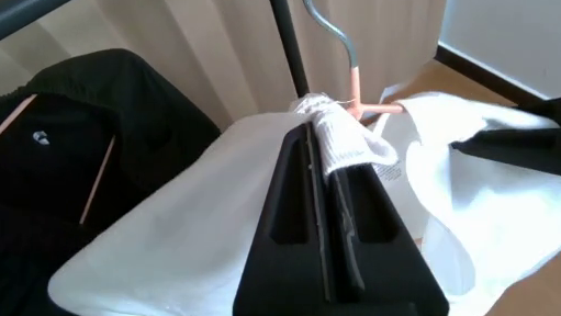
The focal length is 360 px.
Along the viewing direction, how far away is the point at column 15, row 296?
Maybe 12.5 in.
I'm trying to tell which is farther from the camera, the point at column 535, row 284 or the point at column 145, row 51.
The farther one is the point at column 535, row 284.
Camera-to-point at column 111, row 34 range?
Roughly 27.2 in from the viewpoint.
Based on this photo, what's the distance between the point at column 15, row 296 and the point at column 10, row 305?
About 0.3 in, straight-line.
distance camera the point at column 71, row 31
Maybe 25.2 in.
